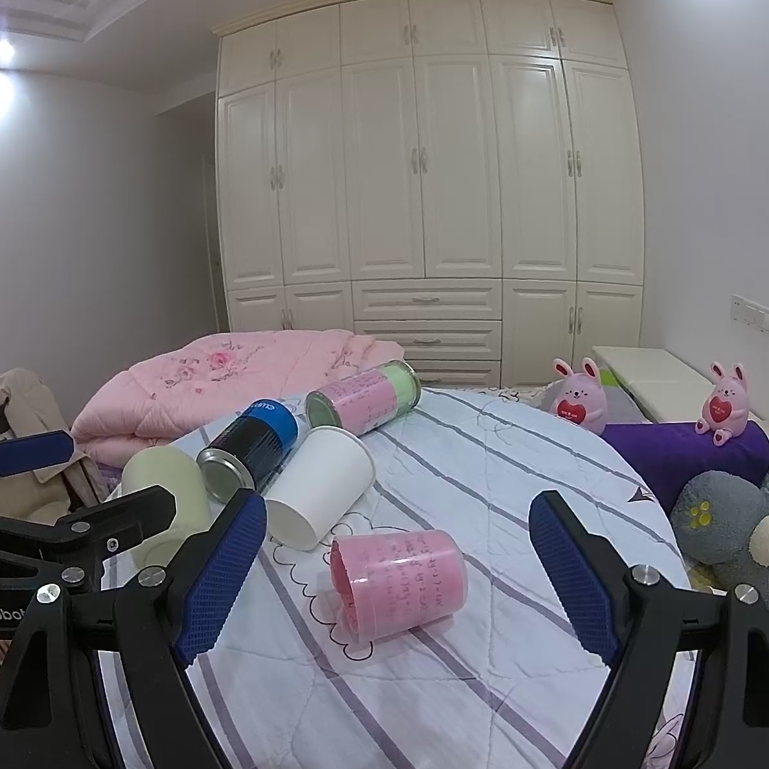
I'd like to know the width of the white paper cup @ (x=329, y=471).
about 2.4 inches
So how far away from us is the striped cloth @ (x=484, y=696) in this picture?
about 6.4 inches
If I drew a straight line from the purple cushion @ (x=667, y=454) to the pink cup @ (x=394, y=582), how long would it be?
about 26.5 inches
